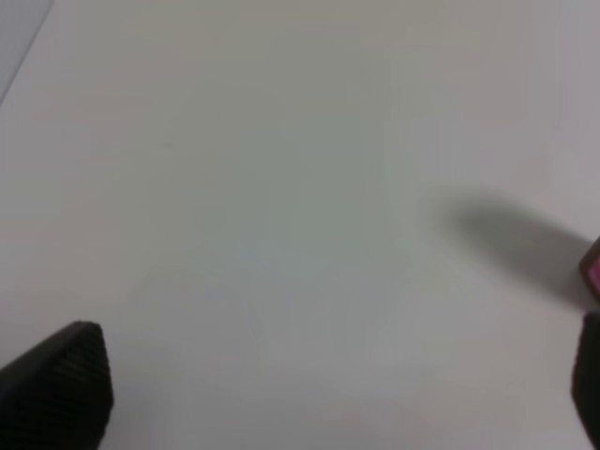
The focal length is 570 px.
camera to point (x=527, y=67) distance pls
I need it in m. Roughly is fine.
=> 0.49 m
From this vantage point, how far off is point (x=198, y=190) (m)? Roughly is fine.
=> 0.40 m
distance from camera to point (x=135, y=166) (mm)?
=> 409 mm
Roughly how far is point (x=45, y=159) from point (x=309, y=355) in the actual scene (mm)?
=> 242 mm
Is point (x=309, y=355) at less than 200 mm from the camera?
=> No
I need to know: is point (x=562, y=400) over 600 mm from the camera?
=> No
